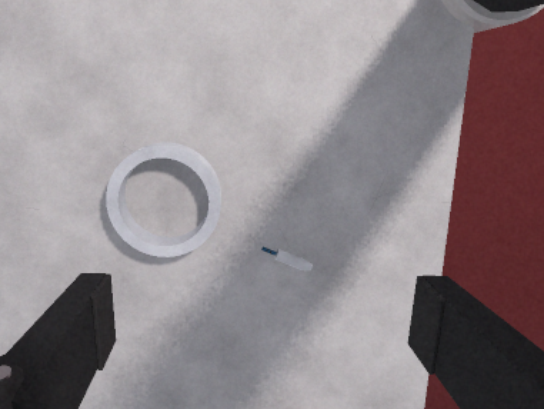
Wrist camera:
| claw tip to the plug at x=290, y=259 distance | 250 millimetres |
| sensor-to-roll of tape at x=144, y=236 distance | 368 millimetres |
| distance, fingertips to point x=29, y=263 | 325 millimetres |
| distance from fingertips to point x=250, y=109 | 249 millimetres |
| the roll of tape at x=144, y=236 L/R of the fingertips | left |
